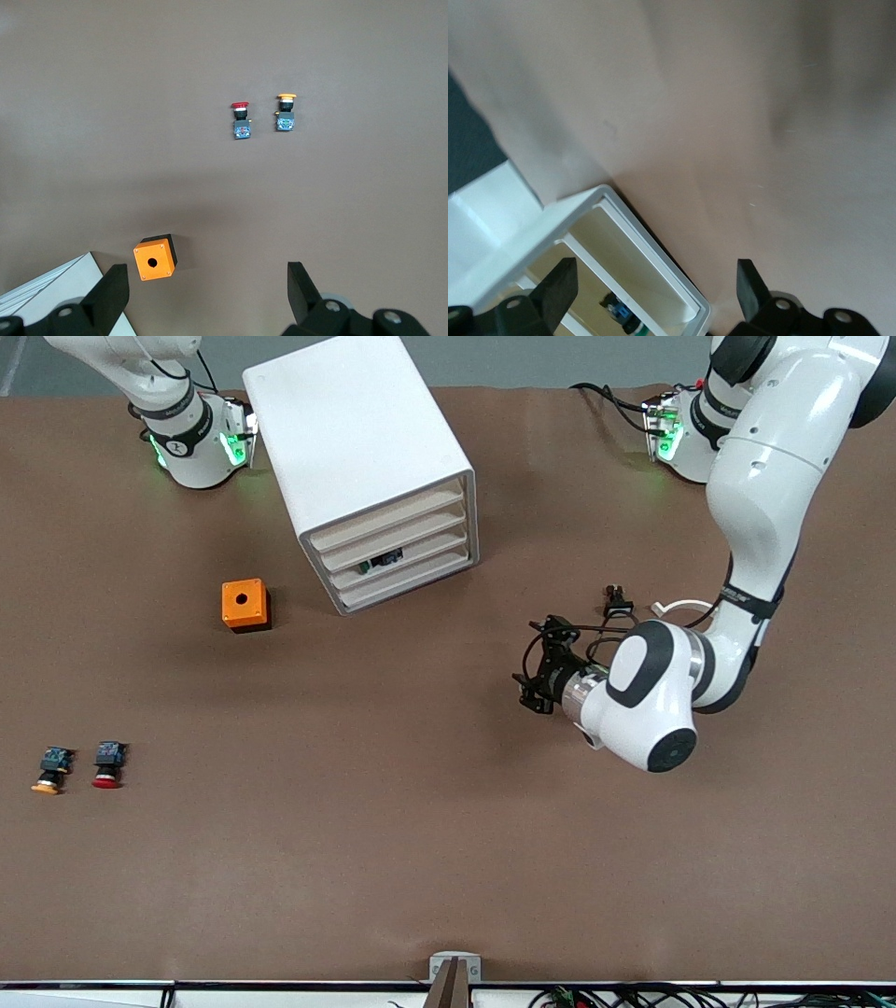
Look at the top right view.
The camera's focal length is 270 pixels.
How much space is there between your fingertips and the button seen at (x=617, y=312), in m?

0.276 meters

